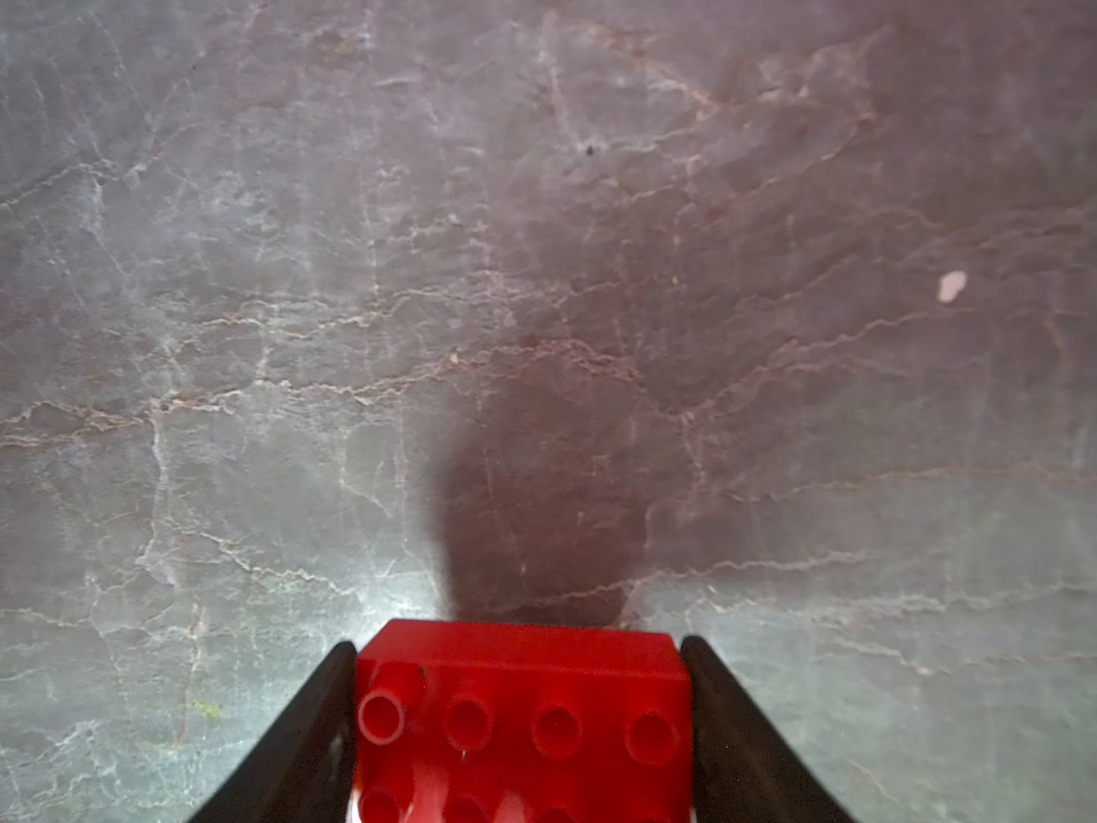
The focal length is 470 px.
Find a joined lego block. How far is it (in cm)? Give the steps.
Location: (517, 727)
Endpoints: (355, 725), (690, 725)
Size in pixels = 690 - 355 = 335 px
Real size ≈ 5.8 cm
Distance from the camera = focal length × real size / size in pixels = 470 × 5.8 / 335 = 8.1 cm
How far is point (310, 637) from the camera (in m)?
0.131
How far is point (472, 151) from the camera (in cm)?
11.9
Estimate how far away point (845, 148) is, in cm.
11.3
